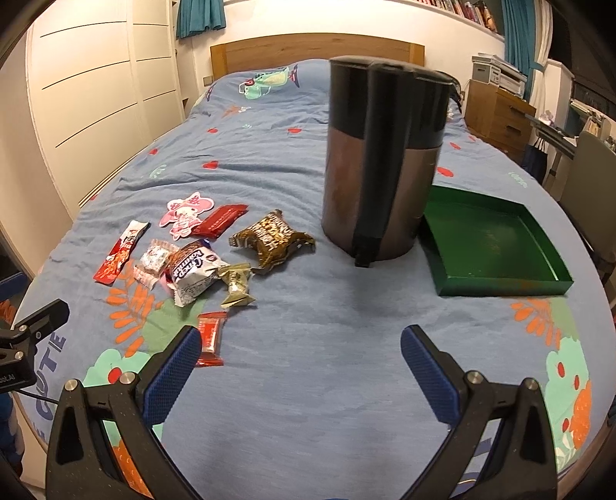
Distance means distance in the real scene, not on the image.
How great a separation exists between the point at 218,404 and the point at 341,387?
11.2 centimetres

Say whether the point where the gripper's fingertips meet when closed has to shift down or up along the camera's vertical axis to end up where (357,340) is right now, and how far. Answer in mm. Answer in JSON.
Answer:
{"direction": "down", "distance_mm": 44}

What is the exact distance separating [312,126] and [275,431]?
2.481 ft

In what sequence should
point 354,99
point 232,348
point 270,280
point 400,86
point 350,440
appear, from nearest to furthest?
point 400,86 → point 350,440 → point 354,99 → point 232,348 → point 270,280

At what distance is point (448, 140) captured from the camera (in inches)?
25.48

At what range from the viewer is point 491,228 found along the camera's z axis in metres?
0.32

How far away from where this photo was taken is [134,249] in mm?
320

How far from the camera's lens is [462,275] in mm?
256

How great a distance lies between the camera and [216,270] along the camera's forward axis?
258 mm

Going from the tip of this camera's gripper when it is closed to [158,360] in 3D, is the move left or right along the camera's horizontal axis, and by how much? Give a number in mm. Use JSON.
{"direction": "left", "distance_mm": 57}

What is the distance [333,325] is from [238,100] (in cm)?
128.2

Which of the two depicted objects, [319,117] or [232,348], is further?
[319,117]

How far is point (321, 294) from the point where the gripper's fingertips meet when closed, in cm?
12.7

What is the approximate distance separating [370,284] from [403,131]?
0.564 ft

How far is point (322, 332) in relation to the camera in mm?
223

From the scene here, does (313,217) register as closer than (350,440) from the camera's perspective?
No

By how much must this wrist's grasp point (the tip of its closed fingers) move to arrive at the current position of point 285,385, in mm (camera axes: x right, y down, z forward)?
(-15, 77, 58)

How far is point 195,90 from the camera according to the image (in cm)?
145.0

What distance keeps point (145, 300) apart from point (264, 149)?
43.2 cm

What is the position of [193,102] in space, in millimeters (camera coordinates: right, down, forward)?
(-896, -1289, 1503)

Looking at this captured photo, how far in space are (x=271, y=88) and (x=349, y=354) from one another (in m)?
1.28

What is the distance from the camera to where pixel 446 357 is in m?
0.07

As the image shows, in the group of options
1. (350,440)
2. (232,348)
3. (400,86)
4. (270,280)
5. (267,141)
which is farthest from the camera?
(267,141)

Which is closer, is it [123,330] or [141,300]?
[123,330]

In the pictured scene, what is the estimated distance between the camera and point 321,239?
0.32 meters

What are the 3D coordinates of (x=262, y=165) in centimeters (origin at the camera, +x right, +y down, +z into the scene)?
(-7.9, -18.6, 45.2)

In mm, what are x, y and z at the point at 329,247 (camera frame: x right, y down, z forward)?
(37, -13, 305)
